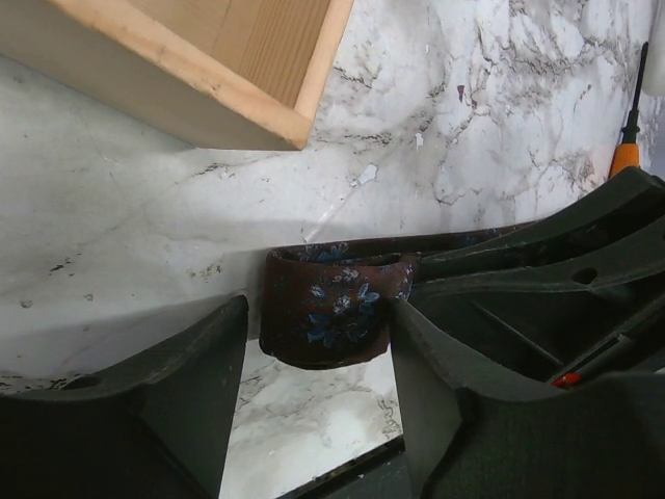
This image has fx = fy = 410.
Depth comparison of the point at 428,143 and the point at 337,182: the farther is the point at 428,143.
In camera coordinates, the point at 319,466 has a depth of 205 mm.
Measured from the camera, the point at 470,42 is 224 mm away.
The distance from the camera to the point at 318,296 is 135 mm.
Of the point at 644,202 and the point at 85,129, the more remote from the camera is the point at 644,202.
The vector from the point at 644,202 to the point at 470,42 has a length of 124 mm.
